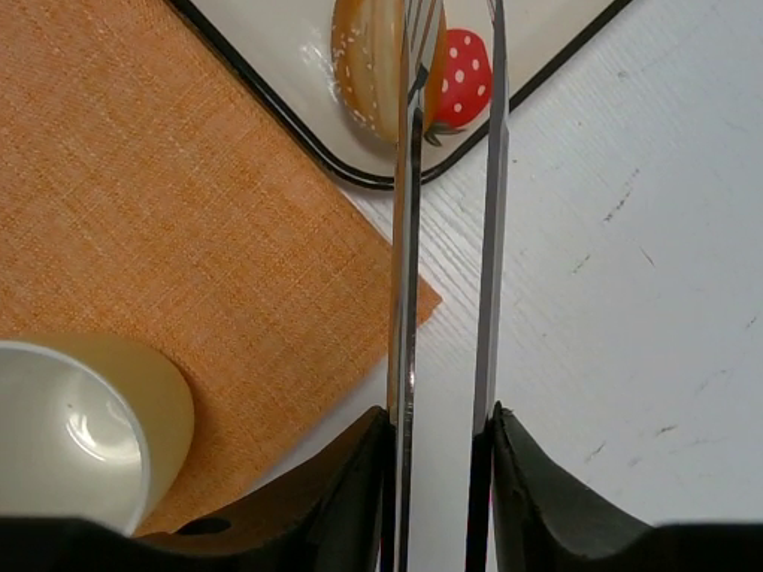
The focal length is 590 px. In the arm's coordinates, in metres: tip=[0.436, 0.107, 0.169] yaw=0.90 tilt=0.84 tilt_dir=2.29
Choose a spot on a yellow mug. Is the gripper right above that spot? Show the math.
Yellow mug: pixel (91, 414)
Going straight down, the gripper lands at: (393, 367)
Offset right in the image ≈ -0.138 m
Offset up in the image ≈ -0.020 m
Image right, in the arm's axes = (cos(yaw), sin(yaw)) = (cos(0.90), sin(0.90)) = (0.622, 0.783)
Image up, in the arm's axes = (-sin(yaw), cos(yaw)) = (-0.783, 0.622)
Move = offset right * image right + offset up * image up = -0.138 * (0.622, 0.783) + (-0.020) * (-0.783, 0.622) = (-0.070, -0.120) m
Goal = tip + move = (0.436, 0.107) + (-0.070, -0.120) = (0.366, -0.013) m
Length of the move = sqrt((-0.070)^2 + (-0.120)^2) = 0.139 m
Lined up (within 0.02 m)? 0.139 >= 0.02, so no
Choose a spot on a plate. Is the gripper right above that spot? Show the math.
Plate: pixel (271, 33)
Going straight down, the gripper lands at: (393, 367)
Offset right in the image ≈ -0.057 m
Offset up in the image ≈ 0.155 m
Image right, in the arm's axes = (cos(yaw), sin(yaw)) = (cos(0.90), sin(0.90)) = (0.622, 0.783)
Image up, in the arm's axes = (-sin(yaw), cos(yaw)) = (-0.783, 0.622)
Move = offset right * image right + offset up * image up = -0.057 * (0.622, 0.783) + 0.155 * (-0.783, 0.622) = (-0.157, 0.052) m
Goal = tip + move = (0.436, 0.107) + (-0.157, 0.052) = (0.279, 0.159) m
Length of the move = sqrt((-0.157)^2 + 0.052^2) = 0.165 m
Lined up (within 0.02 m)? 0.165 >= 0.02, so no
